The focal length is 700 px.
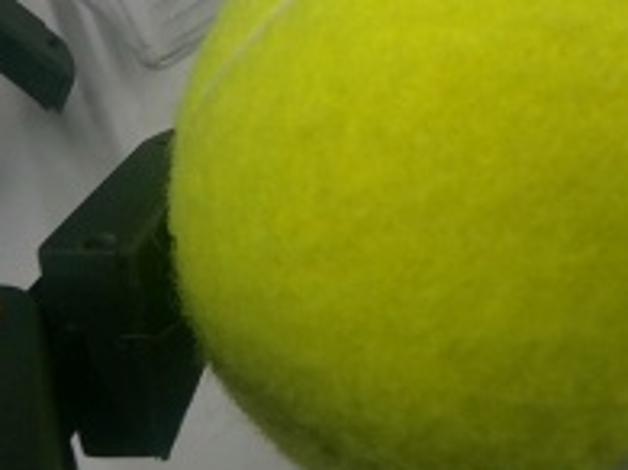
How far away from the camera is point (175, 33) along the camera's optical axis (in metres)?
0.247

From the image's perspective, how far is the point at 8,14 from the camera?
0.206 meters

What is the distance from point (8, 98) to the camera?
0.886 ft

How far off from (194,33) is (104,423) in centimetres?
18.6

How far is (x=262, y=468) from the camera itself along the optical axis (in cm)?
18.1

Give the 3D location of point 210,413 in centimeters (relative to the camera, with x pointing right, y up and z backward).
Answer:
(-2.6, -4.6, -19.2)

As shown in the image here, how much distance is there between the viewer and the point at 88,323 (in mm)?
79

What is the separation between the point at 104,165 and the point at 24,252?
0.121ft

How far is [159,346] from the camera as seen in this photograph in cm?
8.2

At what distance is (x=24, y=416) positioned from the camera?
6.4cm

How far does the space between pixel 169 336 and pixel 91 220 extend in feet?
0.051

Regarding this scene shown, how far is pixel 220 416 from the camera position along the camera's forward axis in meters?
0.191

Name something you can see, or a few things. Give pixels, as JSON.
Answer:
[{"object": "ball", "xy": [500, 194]}]

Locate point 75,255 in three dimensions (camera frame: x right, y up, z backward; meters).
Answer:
(-0.024, -0.002, -0.076)

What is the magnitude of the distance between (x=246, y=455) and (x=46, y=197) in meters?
0.115

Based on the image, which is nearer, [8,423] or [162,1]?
[8,423]
